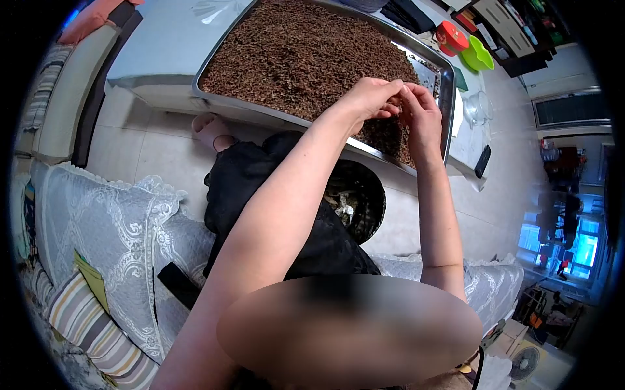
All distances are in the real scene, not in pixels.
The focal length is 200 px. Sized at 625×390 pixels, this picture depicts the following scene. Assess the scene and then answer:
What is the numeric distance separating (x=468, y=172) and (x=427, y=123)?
0.413 meters

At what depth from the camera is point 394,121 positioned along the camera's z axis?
380 mm

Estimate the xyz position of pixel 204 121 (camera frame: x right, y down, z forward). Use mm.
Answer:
(-394, -281, 598)

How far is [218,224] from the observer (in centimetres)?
26.2

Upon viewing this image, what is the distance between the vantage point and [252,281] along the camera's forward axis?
0.203 metres

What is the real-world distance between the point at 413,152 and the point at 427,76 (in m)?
0.314

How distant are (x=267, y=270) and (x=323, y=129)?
0.579 feet

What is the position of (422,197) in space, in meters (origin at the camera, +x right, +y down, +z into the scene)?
(0.196, -0.005, 0.326)

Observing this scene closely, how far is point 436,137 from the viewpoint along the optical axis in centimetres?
27.1

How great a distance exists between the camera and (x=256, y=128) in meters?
0.689

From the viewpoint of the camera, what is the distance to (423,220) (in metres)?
0.336

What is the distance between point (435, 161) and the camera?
0.278m

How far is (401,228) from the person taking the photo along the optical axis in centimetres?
93.0

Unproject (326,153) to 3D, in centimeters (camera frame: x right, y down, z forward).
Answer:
(1.5, -5.5, 23.5)

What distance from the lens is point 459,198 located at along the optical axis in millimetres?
1020

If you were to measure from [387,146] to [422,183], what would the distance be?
0.379 feet

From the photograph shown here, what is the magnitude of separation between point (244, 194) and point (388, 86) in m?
0.260
